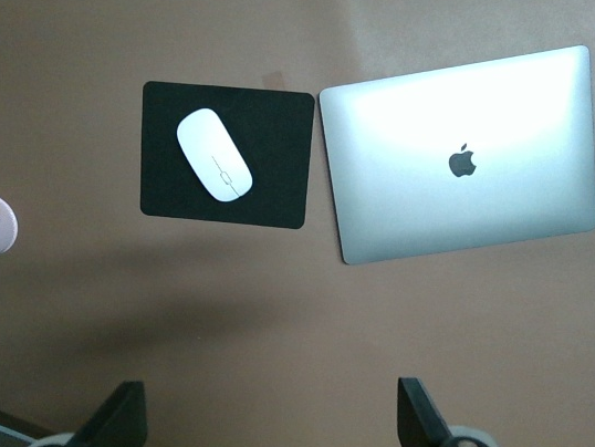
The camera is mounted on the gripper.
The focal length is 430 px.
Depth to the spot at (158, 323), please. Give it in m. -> 0.560m
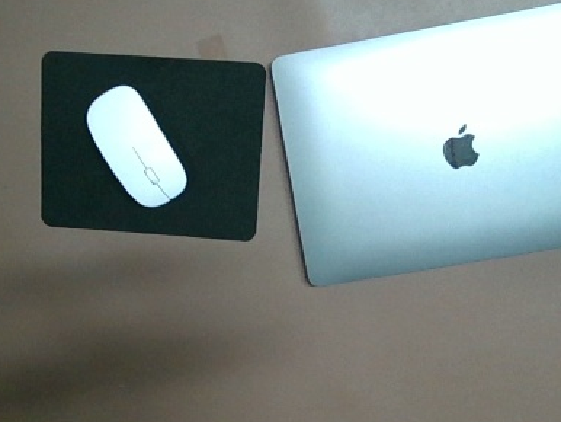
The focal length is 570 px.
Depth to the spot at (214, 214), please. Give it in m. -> 0.526m
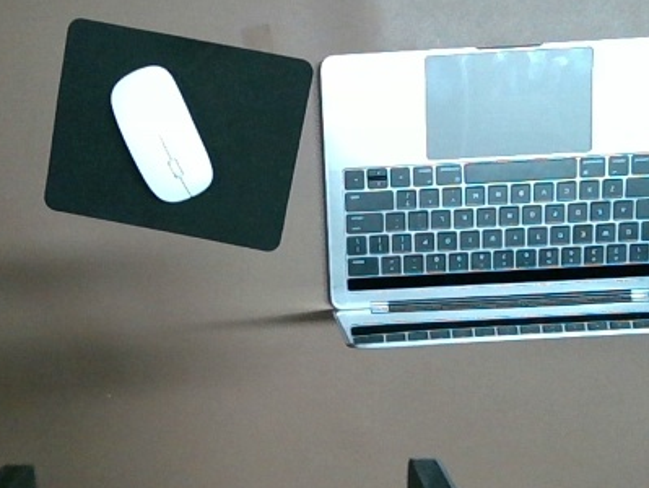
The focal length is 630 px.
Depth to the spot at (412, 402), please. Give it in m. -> 0.566m
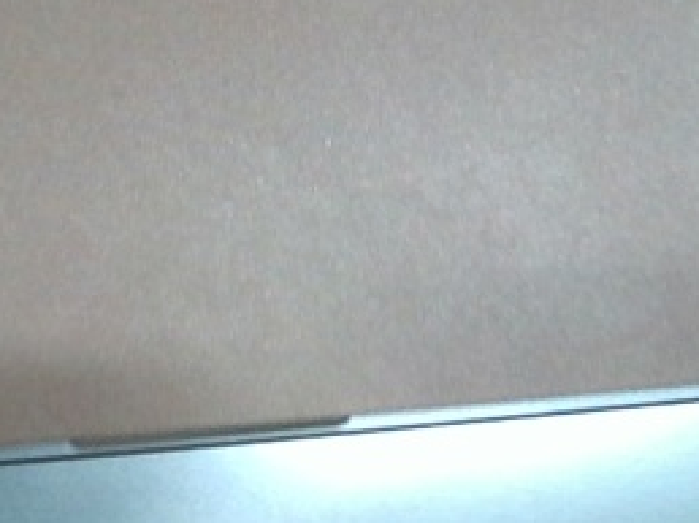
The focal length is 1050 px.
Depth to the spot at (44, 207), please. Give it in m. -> 0.198m
